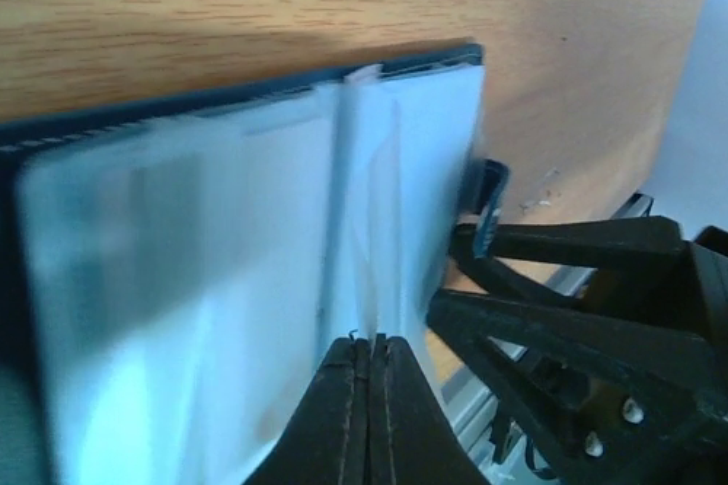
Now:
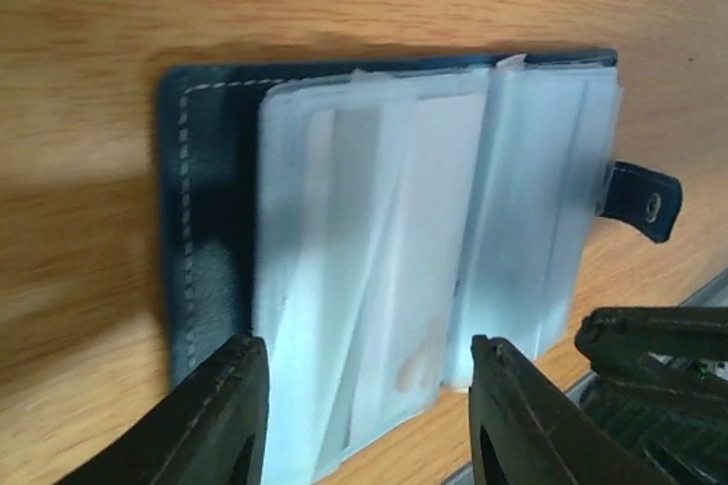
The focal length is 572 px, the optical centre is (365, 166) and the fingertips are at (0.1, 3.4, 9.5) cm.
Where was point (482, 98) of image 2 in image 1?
[329, 119]
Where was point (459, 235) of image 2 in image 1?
[317, 266]
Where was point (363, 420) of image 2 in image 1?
out of view
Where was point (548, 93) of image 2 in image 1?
[407, 103]
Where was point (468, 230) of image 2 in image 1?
[327, 257]
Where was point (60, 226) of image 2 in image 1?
out of view
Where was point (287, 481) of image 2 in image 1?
out of view
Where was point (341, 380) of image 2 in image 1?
[184, 459]
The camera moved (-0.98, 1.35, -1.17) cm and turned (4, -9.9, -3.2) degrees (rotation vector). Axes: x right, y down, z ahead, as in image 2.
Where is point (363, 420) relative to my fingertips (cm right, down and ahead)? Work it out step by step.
Match in image 1: out of view, so can't triangulate
Depth by eye: about 14.0 cm
Right of the camera = (x - centre x) * depth / focal length = (363 - 365) * 14.0 / 572 = 0.0 cm
Down from the camera = (y - centre y) * depth / focal length = (420 - 166) * 14.0 / 572 = 6.2 cm
From the fingertips = (right, down, depth) - fingertips = (0.0, 6.2, 14.0) - (0.1, 3.4, 9.5) = (-0.1, 2.8, 4.5) cm
Between the fingers? no
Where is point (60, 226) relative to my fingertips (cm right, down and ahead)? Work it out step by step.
Match in image 1: out of view, so can't triangulate
Depth by eye: about 8.8 cm
Right of the camera = (x - centre x) * depth / focal length = (60 - 365) * 8.8 / 572 = -4.7 cm
Down from the camera = (y - centre y) * depth / focal length = (226 - 166) * 8.8 / 572 = 0.9 cm
From the fingertips = (right, down, depth) - fingertips = (-4.7, 0.9, 8.8) - (0.1, 3.4, 9.5) = (-4.8, -2.5, -0.7) cm
Between the fingers? no
